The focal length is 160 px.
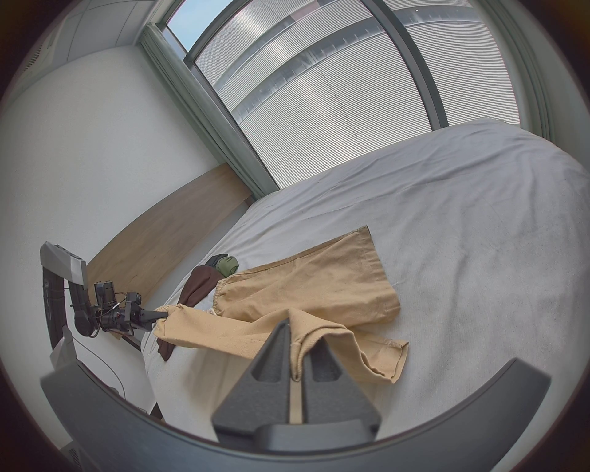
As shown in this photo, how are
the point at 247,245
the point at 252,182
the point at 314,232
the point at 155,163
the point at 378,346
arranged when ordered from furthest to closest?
the point at 252,182 → the point at 155,163 → the point at 247,245 → the point at 314,232 → the point at 378,346

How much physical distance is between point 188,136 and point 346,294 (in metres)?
1.671

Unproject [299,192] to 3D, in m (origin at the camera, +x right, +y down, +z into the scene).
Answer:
(0.030, -0.263, 0.949)

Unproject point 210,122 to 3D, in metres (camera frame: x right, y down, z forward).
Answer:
(-0.696, -0.946, 1.060)

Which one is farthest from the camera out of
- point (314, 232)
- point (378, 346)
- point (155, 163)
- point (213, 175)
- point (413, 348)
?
point (213, 175)

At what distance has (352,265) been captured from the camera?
0.289m

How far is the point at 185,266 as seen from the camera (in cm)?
90.8

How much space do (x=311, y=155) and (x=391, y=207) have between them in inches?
39.11

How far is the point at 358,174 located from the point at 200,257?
108.9 centimetres

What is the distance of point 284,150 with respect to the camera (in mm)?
1229

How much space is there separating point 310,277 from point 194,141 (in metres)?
1.577

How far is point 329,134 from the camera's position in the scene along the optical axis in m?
1.040

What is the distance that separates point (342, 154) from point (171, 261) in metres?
1.391

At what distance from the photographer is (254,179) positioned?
4.427 feet

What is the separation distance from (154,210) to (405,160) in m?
1.388

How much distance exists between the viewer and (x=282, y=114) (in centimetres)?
104.4

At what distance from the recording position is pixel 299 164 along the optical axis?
49.87 inches

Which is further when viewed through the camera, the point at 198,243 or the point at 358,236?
the point at 198,243

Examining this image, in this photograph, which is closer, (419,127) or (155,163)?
(419,127)

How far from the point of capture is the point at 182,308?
0.290 m

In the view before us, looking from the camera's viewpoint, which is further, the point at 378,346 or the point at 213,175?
the point at 213,175

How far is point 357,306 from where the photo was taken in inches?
8.10

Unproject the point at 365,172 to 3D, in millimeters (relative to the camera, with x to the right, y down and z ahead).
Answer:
(326, -294, 667)
